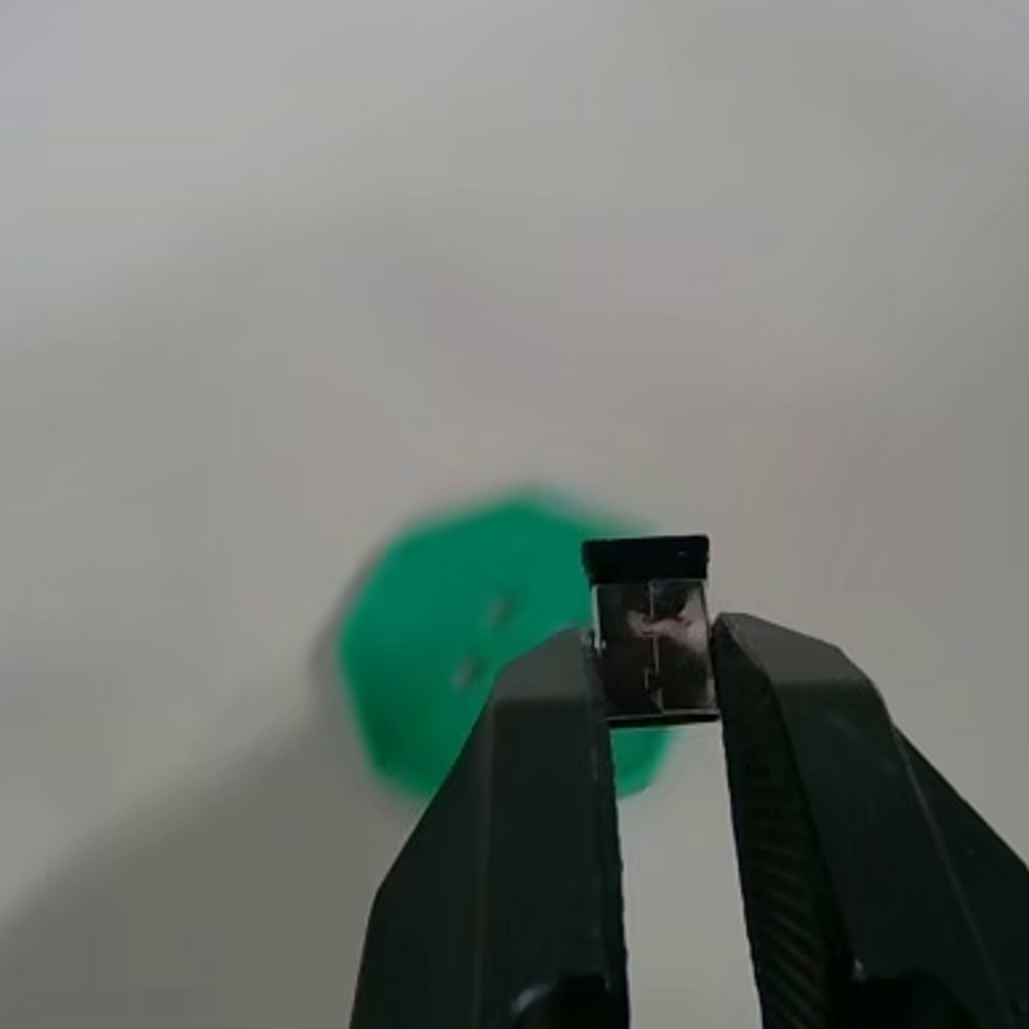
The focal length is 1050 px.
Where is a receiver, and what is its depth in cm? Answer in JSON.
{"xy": [654, 635], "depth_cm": 10.1}
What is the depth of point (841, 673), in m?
0.083
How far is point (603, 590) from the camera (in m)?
0.103
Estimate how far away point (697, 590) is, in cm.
10.2
